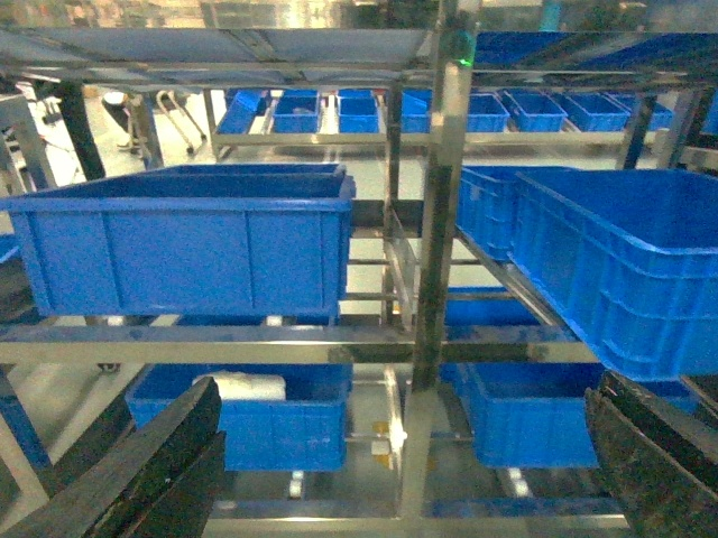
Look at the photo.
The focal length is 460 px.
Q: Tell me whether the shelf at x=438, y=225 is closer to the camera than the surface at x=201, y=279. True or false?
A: true
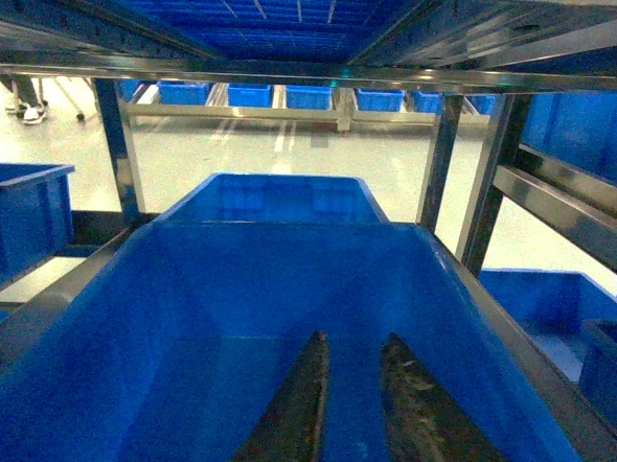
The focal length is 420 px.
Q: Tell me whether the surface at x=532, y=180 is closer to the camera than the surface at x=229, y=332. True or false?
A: false
